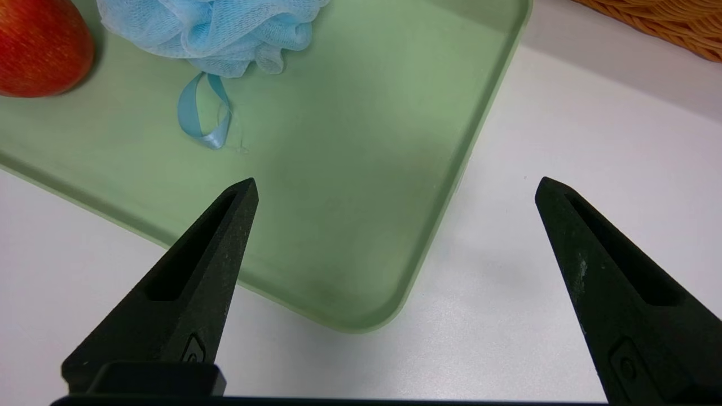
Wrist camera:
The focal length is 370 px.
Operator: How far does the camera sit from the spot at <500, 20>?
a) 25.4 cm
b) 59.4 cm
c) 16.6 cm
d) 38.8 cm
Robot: a)
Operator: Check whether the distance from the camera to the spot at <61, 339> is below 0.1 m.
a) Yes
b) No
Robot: b)
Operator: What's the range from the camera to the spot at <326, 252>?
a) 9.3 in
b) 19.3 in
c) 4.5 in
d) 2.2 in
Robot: a)
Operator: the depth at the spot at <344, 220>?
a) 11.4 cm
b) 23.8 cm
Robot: b)
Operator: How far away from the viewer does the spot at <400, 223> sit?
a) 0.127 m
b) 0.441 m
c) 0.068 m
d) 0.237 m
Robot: d)
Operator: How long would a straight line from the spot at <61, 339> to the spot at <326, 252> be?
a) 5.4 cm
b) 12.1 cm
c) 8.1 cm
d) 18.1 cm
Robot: d)
